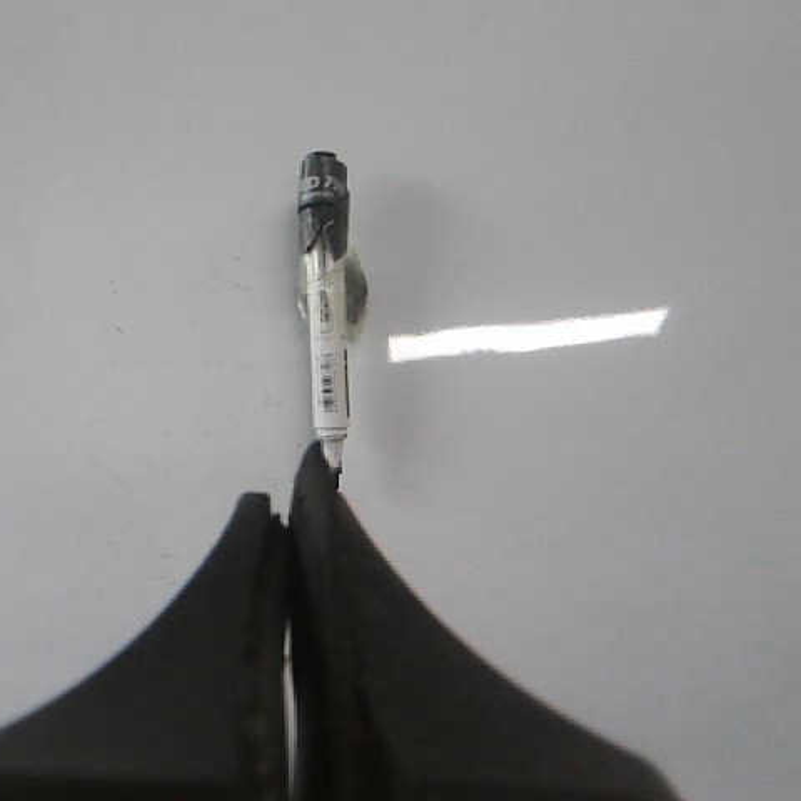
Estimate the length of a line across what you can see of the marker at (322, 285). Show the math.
Real size ~ 12.0 cm
Edges: (322, 152), (322, 453)
Size in the image = 453 - 152 = 301 px
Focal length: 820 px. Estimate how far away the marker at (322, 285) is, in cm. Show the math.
Depth = focal length * real size / size in the image = 820 * 12.0 / 301 = 32.7 cm
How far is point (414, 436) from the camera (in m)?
0.346
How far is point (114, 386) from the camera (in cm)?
35.4
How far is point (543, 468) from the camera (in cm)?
34.3
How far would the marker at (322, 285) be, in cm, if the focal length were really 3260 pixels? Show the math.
Depth = focal length * real size / size in the image = 3260 * 12.0 / 301 = 130.0 cm
